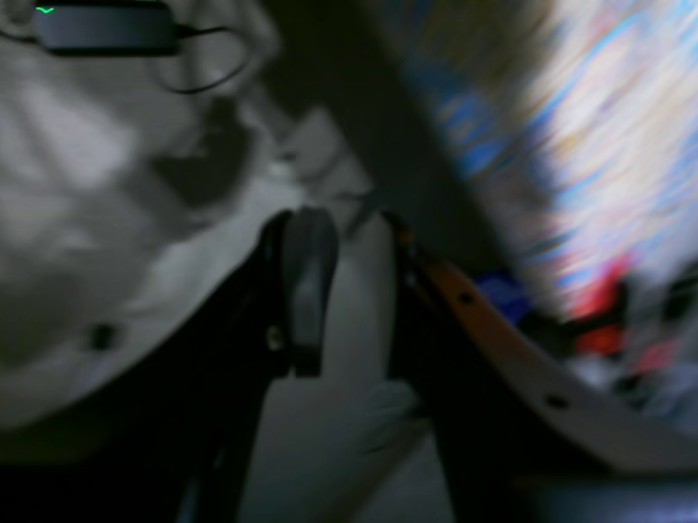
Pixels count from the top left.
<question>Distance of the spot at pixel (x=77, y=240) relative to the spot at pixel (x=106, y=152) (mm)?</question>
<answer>33 millimetres</answer>
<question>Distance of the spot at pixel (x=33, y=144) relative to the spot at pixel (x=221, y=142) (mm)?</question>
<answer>57 millimetres</answer>
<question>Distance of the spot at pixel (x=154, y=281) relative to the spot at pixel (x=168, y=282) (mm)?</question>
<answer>5 millimetres</answer>
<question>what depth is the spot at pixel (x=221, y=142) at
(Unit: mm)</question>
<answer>145 millimetres</answer>
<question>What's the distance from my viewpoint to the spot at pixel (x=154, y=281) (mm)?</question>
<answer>152 millimetres</answer>
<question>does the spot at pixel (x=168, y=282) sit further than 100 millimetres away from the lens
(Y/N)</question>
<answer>Y</answer>
